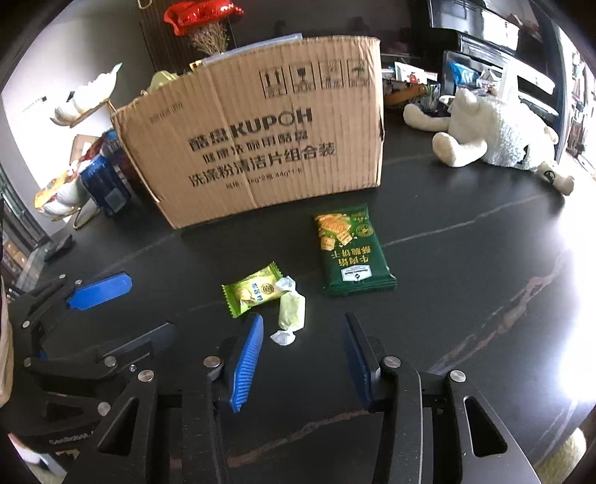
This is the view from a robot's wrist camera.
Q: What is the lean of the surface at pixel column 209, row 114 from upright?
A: roughly 1 degree
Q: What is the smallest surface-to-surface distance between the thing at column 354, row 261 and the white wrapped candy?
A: roughly 1.7 cm
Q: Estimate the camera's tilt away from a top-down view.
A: roughly 41 degrees
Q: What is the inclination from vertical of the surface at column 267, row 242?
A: roughly 90 degrees
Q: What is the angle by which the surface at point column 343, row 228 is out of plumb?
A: roughly 87 degrees
